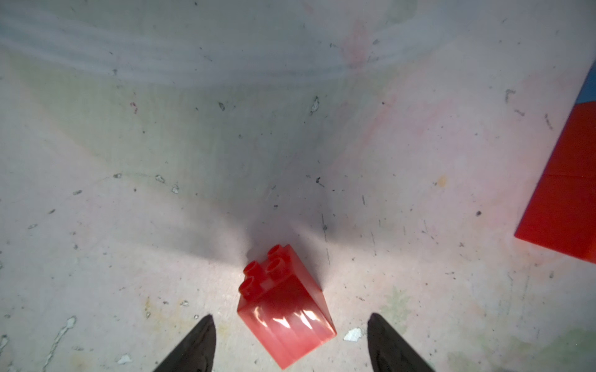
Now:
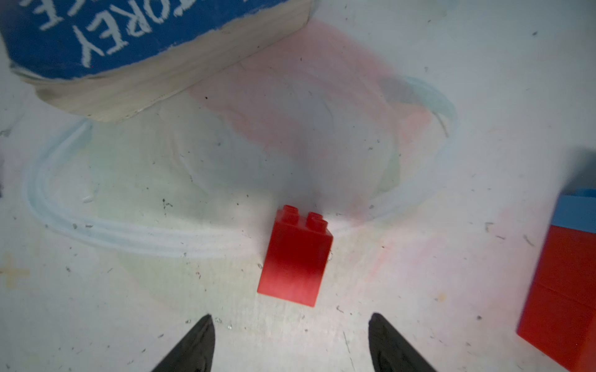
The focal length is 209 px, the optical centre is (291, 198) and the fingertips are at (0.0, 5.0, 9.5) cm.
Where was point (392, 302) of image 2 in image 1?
[383, 181]
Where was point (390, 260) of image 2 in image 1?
[388, 122]
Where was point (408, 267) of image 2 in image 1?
[409, 136]
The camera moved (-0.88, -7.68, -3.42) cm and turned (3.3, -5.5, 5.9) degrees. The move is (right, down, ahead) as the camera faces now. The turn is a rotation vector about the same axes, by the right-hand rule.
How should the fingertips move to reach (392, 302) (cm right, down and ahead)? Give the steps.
In image 1: (383, 181)
Lens distortion: small
Corrected for the turn = (383, 181) rotated by (-3.3, 5.5, -5.9) degrees = (406, 182)
Disparity in y = 182 − 302 = -120 px
Pixels from centre = 182 − 198 = -16 px
Depth = (focal length × move down − pixels from centre × move ahead) ÷ disparity = (209 × (-7.68) − (-16) × (-3.42)) ÷ (-120) = (-1605.12 − 54.72) ÷ (-120) = -1659.84 ÷ (-120) = 13.8 cm
Right of the camera ≈ 6.7 cm
Down from the camera ≈ 6.4 cm
Offset = (right, down, depth) − fingertips = (6.7, 6.4, 13.8) − (0.0, 5.0, 9.5) = (6.7, 1.4, 4.3) cm
Would closing now pinch that exact spot? no
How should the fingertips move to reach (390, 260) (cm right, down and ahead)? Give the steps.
In image 1: (388, 122)
Lens distortion: small
Corrected for the turn = (388, 122) rotated by (-3.3, 5.5, -5.9) degrees = (403, 121)
Disparity in y = 121 − 260 = -139 px
Pixels from centre = 121 − 198 = -77 px
Depth = (focal length × move down − pixels from centre × move ahead) ÷ disparity = (209 × (-7.68) − (-77) × (-3.42)) ÷ (-139) = (-1605.12 − 263.34) ÷ (-139) = -1868.46 ÷ (-139) = 13.4 cm
Right of the camera ≈ 6.4 cm
Down from the camera ≈ 3.7 cm
Offset = (right, down, depth) − fingertips = (6.4, 3.7, 13.4) − (0.0, 5.0, 9.5) = (6.4, -1.3, 3.9) cm
Would closing now pinch that exact spot? no
